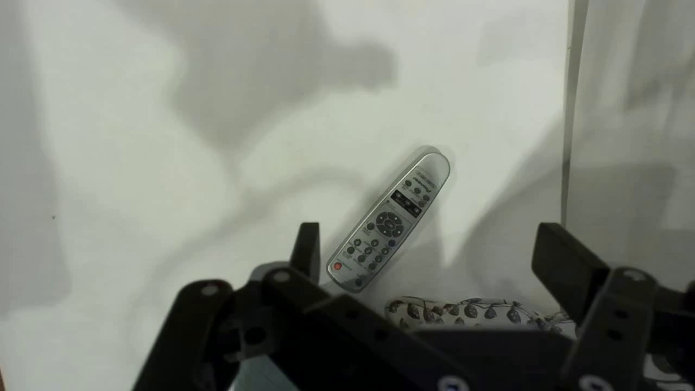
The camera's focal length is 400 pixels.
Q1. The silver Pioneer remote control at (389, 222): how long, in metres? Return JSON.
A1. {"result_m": 0.169}

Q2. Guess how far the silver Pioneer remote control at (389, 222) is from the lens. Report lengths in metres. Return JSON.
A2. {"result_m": 0.395}

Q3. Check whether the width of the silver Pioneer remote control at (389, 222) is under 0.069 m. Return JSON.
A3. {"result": true}

